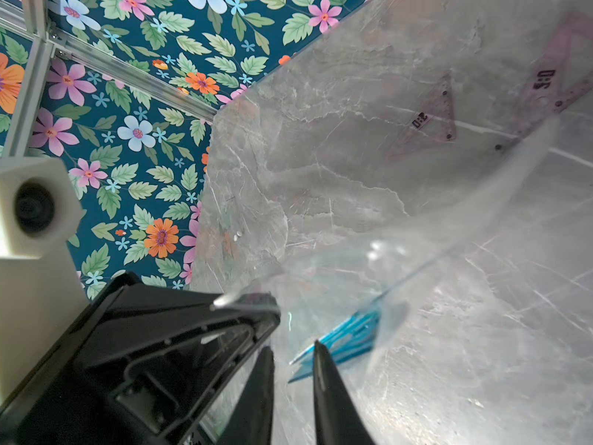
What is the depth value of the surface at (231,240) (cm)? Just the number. 56.5
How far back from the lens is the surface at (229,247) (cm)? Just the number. 56.7
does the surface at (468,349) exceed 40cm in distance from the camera nope
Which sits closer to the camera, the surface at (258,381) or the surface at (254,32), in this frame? surface at (258,381)
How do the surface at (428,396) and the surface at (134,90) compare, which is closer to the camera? surface at (428,396)
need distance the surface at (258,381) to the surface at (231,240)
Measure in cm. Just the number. 50.4
